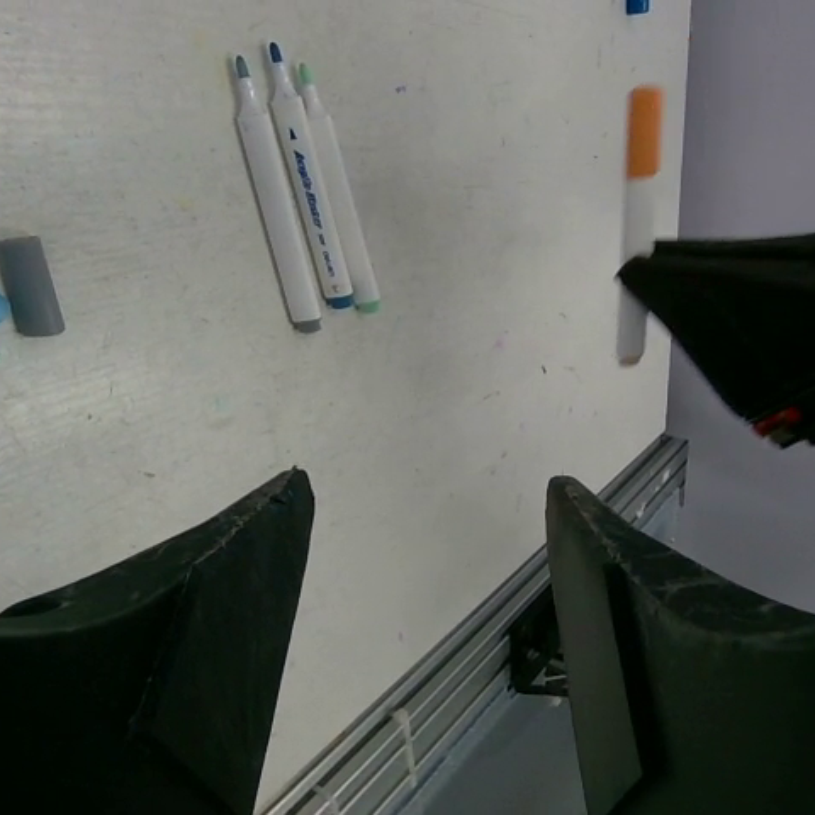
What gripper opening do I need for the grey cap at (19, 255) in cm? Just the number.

1.3

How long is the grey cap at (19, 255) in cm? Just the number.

3.0

